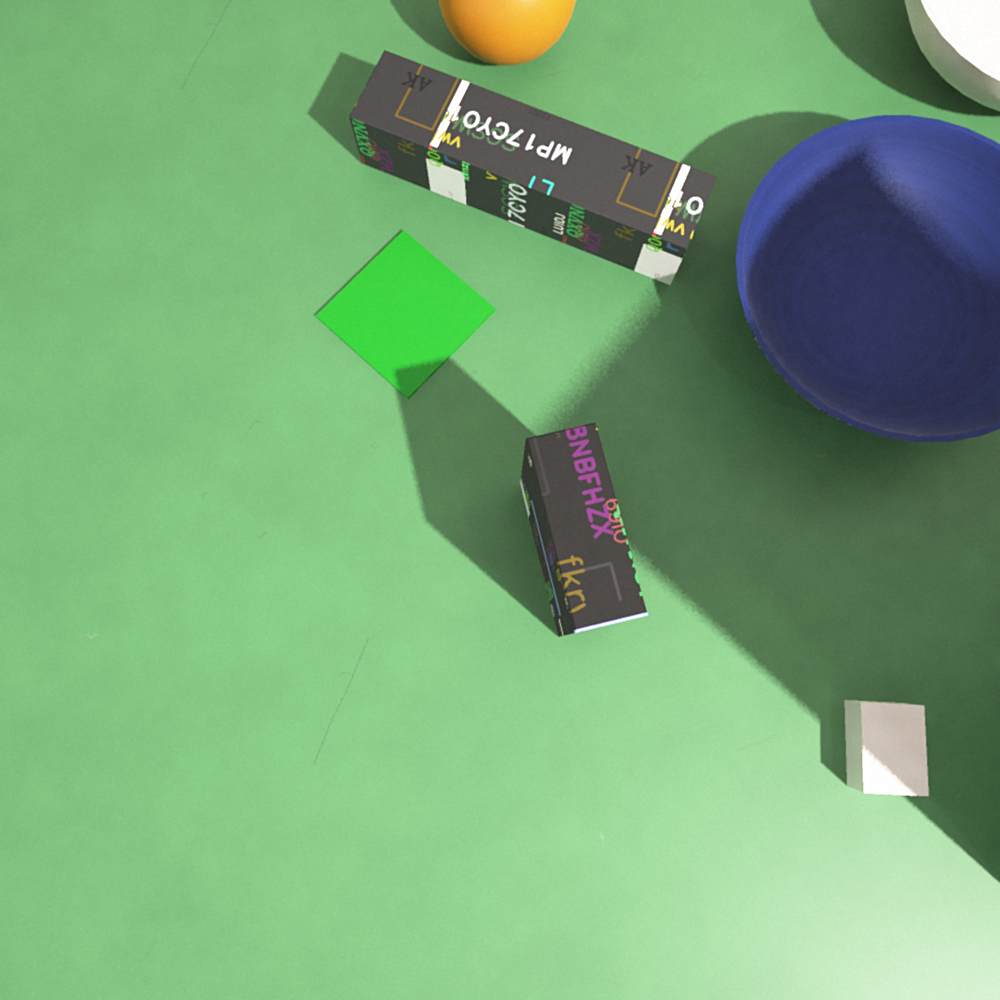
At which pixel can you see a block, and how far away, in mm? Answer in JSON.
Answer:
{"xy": [886, 748], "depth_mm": 350}

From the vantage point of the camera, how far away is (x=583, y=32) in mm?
441

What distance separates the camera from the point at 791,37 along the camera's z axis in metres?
0.440

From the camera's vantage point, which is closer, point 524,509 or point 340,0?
point 524,509

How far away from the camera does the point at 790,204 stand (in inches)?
15.58

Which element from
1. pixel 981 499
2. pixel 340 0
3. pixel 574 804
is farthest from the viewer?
pixel 340 0

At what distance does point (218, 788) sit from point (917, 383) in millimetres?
394

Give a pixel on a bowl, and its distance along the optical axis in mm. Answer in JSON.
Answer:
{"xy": [881, 275], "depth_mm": 408}

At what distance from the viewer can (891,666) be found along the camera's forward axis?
374 millimetres

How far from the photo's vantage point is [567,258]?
0.414m

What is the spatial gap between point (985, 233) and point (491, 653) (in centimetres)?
32.7

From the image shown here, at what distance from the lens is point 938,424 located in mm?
368

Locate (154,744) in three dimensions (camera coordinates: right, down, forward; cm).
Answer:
(-16.2, 11.5, 36.7)

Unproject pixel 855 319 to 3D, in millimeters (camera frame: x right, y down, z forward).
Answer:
(183, -93, 403)

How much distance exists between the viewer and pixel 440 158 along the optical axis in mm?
388

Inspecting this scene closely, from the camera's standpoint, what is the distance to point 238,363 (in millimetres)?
403

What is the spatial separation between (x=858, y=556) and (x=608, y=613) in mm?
163

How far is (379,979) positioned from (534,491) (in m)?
0.228

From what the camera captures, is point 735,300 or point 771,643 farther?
point 735,300
